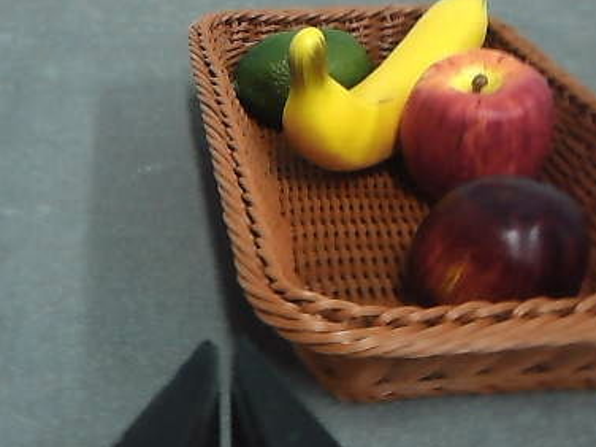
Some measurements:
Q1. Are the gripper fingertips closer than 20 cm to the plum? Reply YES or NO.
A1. YES

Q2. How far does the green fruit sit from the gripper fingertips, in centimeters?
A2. ~29.8 cm

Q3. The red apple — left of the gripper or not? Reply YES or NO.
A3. NO

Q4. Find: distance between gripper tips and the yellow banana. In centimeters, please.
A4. ~27.7 cm

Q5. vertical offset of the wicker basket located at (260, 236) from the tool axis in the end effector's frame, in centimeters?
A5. down by 3.3 cm

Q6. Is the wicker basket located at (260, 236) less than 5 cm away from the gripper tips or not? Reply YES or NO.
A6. NO

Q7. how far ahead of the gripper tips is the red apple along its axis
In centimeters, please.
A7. ~20.6 cm

